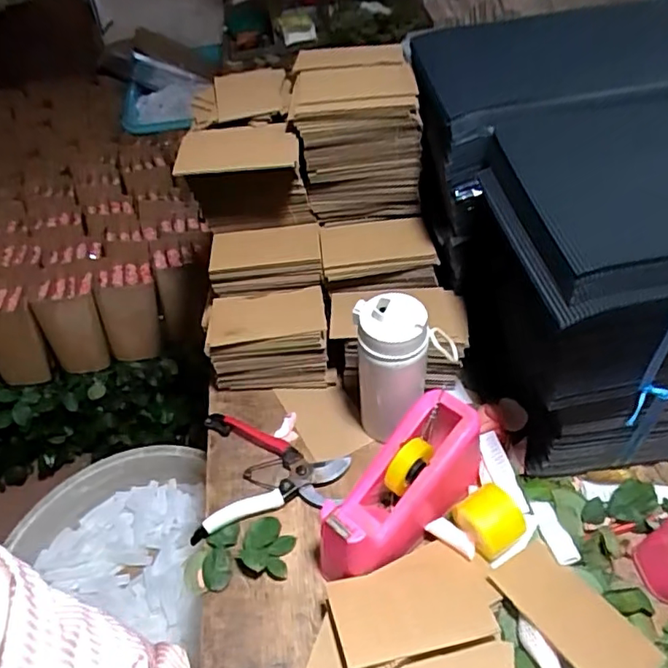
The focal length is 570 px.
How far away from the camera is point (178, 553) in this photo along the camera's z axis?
110.4 cm

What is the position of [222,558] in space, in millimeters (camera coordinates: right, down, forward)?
(-114, 230, 580)

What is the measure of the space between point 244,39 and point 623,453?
5.221 ft

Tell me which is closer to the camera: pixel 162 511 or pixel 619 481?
pixel 619 481

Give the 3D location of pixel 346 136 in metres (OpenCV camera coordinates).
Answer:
(0.015, -0.236, 0.677)

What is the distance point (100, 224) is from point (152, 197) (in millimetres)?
183

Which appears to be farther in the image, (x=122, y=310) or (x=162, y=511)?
(x=122, y=310)

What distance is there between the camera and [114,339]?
5.388 ft

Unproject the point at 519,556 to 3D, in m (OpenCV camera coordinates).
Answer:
(0.182, 0.218, 0.556)

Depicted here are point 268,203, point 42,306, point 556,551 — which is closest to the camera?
point 556,551

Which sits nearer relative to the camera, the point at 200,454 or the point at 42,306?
the point at 200,454

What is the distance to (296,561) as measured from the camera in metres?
0.590

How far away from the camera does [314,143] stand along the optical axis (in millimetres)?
684

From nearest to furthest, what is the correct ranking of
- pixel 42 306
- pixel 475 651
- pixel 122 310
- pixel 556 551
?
1. pixel 475 651
2. pixel 556 551
3. pixel 42 306
4. pixel 122 310

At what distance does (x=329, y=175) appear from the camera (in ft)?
2.346

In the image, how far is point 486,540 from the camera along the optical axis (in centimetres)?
56.1

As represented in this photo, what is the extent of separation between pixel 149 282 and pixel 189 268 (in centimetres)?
10.8

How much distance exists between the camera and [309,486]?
633mm

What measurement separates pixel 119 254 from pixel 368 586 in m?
1.253

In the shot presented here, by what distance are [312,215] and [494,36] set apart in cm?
35.7

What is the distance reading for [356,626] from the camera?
487mm

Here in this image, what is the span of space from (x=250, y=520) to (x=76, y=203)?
1528 mm

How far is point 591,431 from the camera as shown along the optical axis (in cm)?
56.7
